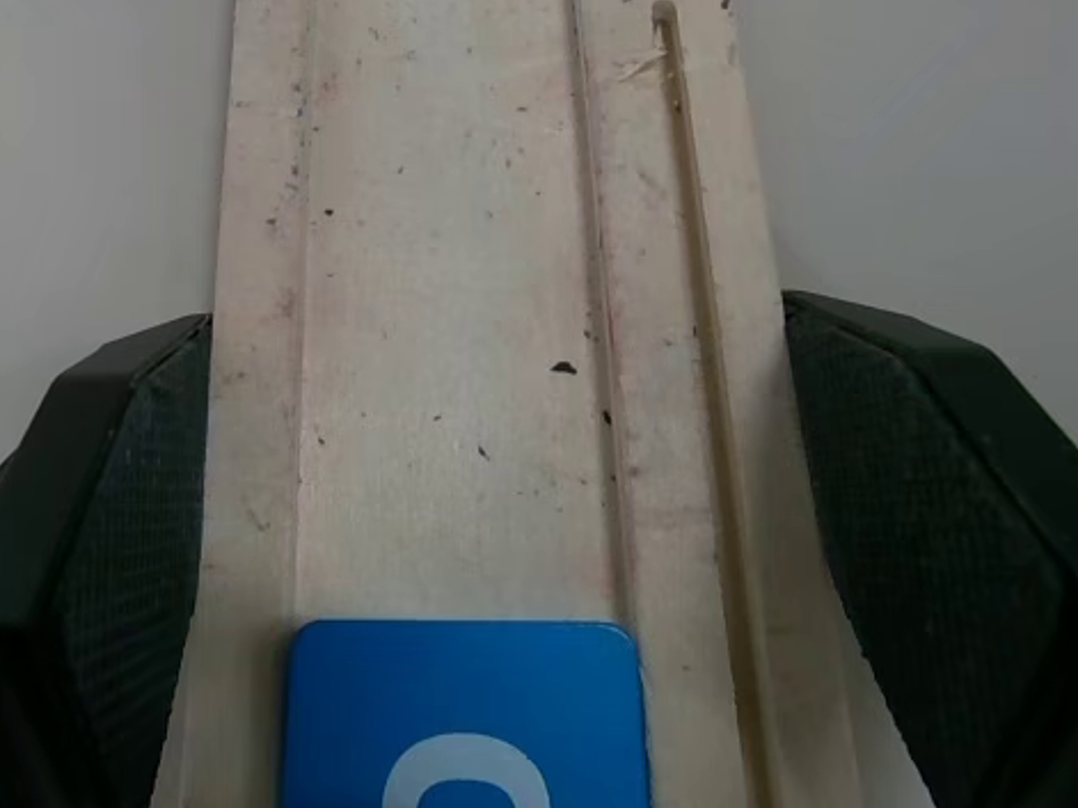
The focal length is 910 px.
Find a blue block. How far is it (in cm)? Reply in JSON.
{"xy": [454, 724], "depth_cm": 8.1}
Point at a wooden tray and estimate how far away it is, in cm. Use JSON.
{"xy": [504, 397], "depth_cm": 9.9}
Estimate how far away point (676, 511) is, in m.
0.09
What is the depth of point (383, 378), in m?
0.10
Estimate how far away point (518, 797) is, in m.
0.08
